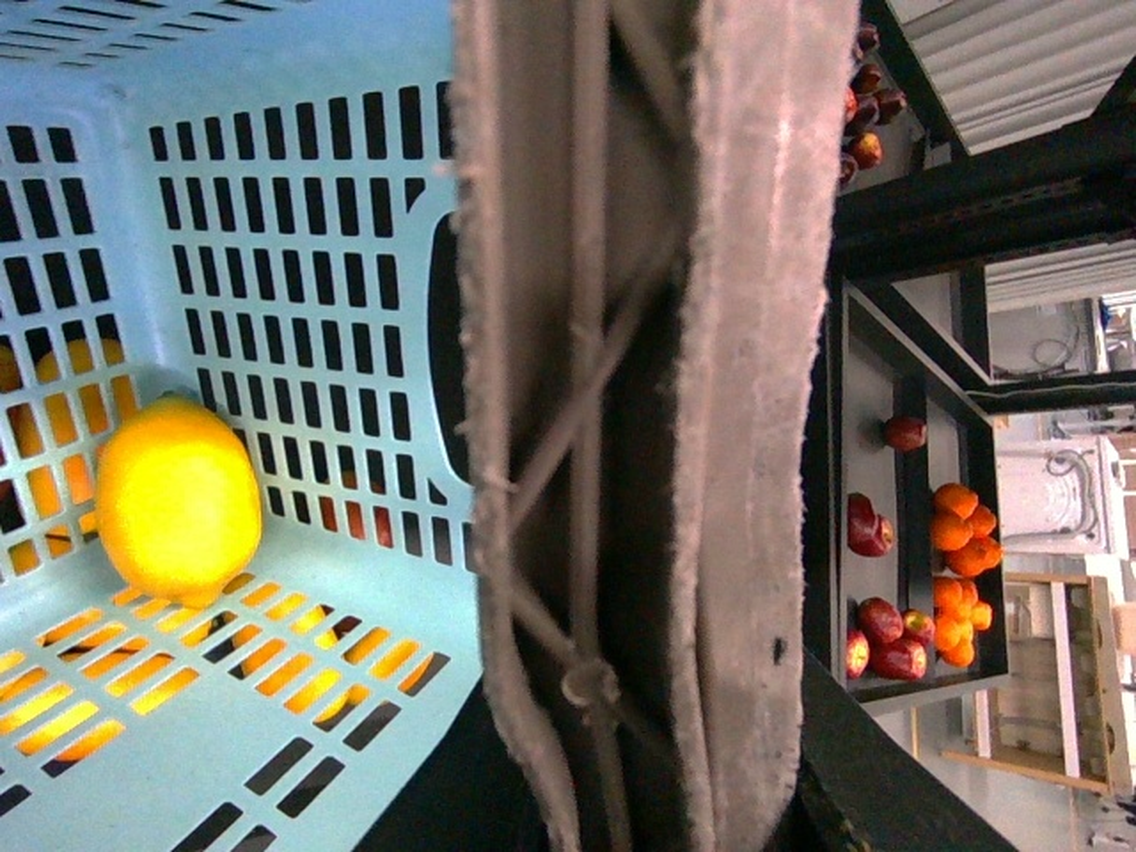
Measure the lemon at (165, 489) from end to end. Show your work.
Real size ≈ 7.9 cm
Endpoints: (115, 430), (237, 575)
Apparent size = sqrt((237 - 115)^2 + (575 - 430)^2) = 189 px
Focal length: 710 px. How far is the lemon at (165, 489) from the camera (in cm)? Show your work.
Depth = focal length * real size / apparent size = 710 * 7.9 / 189 = 29.7 cm
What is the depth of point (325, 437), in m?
0.311
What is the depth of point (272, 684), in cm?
27.6
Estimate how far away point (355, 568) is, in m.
0.323
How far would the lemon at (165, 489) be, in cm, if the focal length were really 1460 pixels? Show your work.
Depth = focal length * real size / apparent size = 1460 * 7.9 / 189 = 61.0 cm
